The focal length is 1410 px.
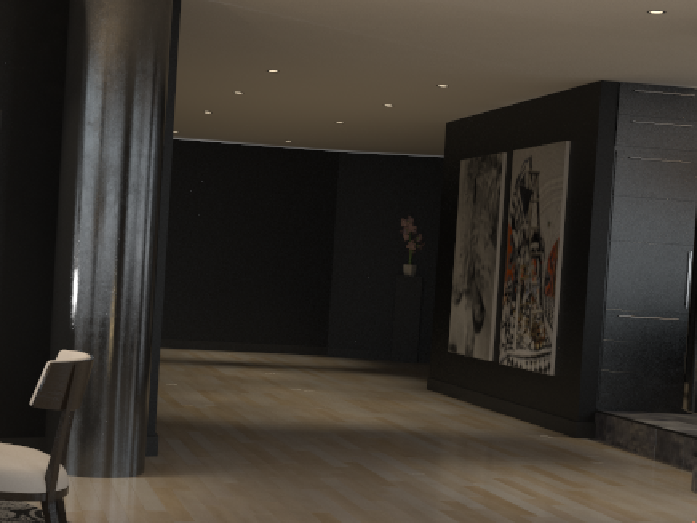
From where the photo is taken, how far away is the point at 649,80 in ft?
35.7

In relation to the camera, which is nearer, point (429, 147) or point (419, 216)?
point (429, 147)

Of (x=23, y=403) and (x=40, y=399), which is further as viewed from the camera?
(x=23, y=403)

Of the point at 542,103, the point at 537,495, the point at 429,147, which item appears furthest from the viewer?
the point at 429,147

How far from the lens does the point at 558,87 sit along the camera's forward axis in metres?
11.5

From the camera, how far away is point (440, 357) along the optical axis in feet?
46.7

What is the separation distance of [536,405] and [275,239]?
754cm

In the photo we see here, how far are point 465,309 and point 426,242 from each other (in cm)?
541

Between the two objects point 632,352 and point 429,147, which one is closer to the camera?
point 632,352

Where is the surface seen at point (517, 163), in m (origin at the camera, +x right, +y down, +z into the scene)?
(1.45, -0.84, 12.43)

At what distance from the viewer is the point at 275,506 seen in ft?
22.6

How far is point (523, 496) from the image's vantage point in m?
7.78

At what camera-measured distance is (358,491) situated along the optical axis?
7.53 metres

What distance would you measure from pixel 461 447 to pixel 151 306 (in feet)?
10.2

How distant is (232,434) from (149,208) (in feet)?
8.60

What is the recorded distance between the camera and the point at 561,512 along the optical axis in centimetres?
733

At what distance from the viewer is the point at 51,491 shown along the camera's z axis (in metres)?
4.97

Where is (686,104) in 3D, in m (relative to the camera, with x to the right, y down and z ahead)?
(2.58, -1.19, 11.08)

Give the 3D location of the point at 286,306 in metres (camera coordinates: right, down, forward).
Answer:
(-0.82, 0.60, 18.72)

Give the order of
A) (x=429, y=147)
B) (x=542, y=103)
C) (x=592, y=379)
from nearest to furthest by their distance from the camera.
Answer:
(x=592, y=379) → (x=542, y=103) → (x=429, y=147)

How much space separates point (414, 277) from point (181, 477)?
11.2m

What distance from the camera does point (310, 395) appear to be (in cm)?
1294

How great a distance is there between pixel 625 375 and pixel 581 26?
130 inches
